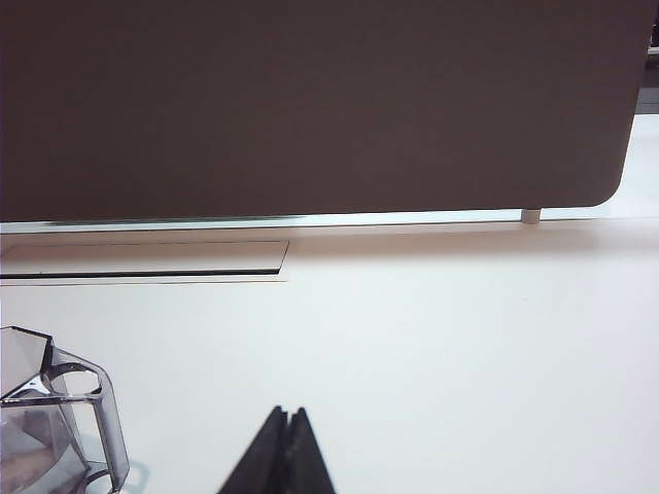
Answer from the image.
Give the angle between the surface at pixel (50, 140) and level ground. 85°.
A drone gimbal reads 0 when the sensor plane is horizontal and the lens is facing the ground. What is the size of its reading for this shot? 65°.
